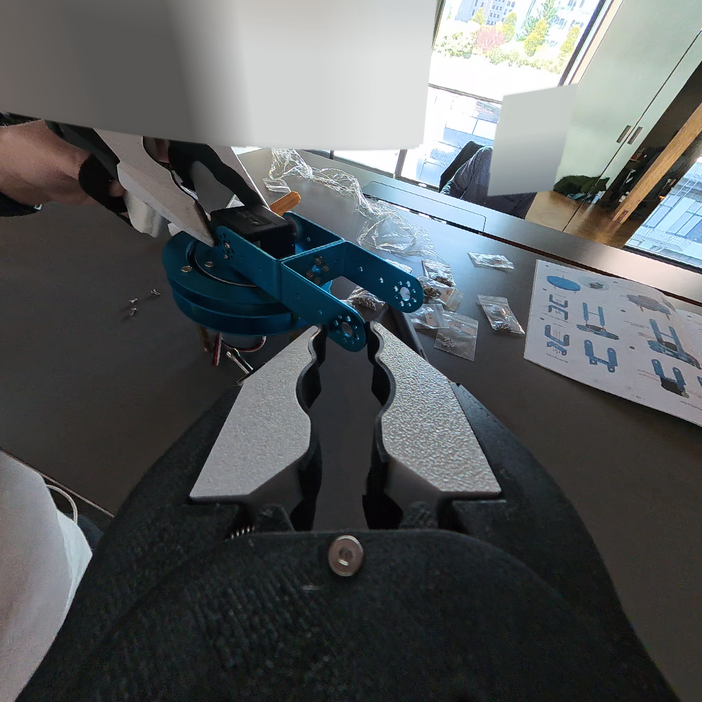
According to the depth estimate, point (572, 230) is 2534 millimetres from the camera.
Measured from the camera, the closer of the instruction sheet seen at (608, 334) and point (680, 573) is point (680, 573).
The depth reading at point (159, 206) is 181 millimetres.
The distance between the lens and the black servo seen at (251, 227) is 190 millimetres.
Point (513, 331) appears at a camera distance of 337 millimetres.
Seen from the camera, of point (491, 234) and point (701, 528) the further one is point (491, 234).
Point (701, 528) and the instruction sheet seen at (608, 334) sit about 219 millimetres from each other.
